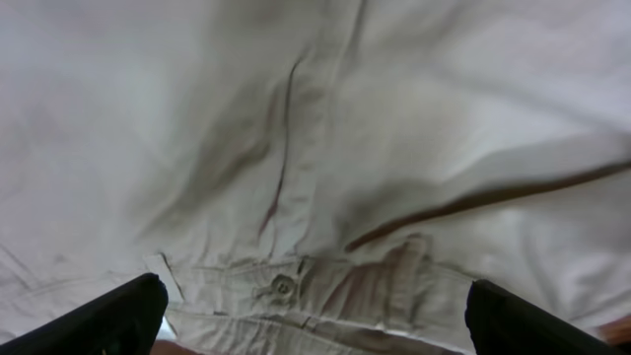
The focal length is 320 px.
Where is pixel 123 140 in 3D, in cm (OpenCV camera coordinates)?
(-11.4, -2.2, 18.7)

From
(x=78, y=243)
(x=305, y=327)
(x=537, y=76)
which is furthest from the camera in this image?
(x=305, y=327)

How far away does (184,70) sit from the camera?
0.169 meters

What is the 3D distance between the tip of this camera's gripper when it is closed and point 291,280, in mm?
153

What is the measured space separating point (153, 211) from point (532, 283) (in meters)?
0.275

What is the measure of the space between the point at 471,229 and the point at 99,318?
21.4cm

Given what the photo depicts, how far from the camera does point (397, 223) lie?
0.217 meters

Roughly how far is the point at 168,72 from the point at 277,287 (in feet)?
0.544

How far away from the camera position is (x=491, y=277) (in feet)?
0.768

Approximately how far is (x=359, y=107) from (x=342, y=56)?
29 mm

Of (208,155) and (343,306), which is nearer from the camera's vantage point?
(208,155)

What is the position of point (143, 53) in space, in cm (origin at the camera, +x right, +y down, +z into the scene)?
(-9.0, -6.5, 16.5)

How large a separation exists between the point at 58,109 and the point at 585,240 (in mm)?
344

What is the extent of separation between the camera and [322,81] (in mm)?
173

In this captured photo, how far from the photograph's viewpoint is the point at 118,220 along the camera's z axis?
21.4cm

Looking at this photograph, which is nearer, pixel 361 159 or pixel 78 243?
pixel 361 159

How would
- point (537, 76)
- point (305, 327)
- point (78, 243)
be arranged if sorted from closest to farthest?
point (537, 76) < point (78, 243) < point (305, 327)

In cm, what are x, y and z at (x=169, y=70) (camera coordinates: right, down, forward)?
(-7.9, -5.8, 16.9)

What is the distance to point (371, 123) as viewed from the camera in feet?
0.603

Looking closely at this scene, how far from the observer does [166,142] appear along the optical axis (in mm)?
188

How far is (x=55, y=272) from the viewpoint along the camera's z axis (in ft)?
0.771

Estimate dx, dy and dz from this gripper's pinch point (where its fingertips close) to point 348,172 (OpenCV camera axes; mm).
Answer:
(20, -38, 103)

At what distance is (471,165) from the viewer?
7.76 inches

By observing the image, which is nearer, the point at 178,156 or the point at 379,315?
the point at 178,156

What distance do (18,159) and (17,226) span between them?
2.15 inches

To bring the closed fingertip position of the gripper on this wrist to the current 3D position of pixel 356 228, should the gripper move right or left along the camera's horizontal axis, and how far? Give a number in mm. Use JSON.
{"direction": "right", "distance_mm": 28}

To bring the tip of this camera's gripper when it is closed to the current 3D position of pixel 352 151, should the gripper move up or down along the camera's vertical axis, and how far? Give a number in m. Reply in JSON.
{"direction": "up", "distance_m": 0.050}
